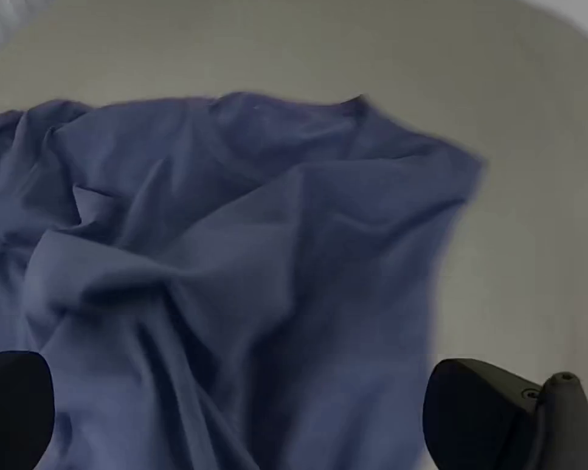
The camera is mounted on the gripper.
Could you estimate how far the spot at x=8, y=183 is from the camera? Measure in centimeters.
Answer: Roughly 22.0 centimeters
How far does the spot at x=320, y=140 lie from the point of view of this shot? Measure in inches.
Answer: Roughly 10.9 inches
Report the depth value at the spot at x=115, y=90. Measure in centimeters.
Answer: Roughly 29.2 centimeters
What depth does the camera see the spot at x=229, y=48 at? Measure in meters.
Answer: Roughly 0.335 meters
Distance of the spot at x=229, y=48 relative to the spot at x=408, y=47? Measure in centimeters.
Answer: Roughly 22.6 centimeters
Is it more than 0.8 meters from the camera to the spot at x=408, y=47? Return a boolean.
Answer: False
